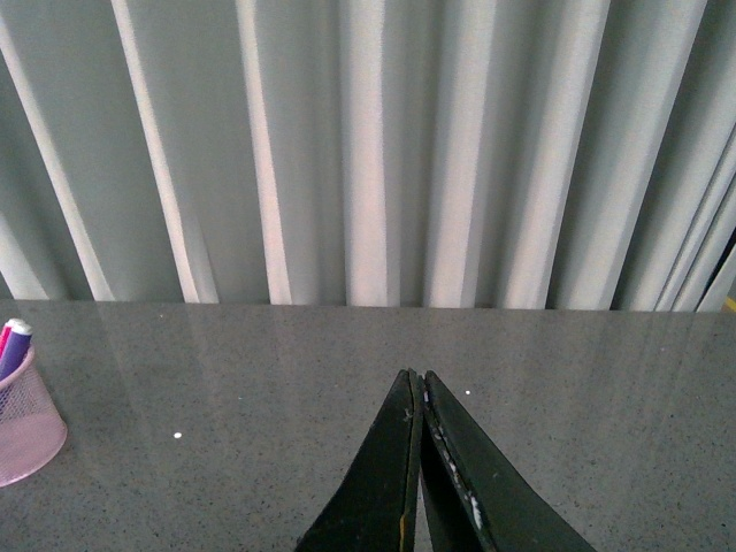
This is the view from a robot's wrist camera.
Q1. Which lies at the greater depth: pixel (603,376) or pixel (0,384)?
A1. pixel (603,376)

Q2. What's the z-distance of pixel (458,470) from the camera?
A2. ~6.8 centimeters

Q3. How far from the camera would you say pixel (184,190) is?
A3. ~56.3 centimeters

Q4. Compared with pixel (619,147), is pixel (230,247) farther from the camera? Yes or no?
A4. yes

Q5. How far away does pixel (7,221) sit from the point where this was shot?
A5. ~58.6 centimeters

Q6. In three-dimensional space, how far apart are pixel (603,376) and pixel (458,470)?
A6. ~51.7 centimeters

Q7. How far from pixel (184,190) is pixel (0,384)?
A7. ~29.6 centimeters

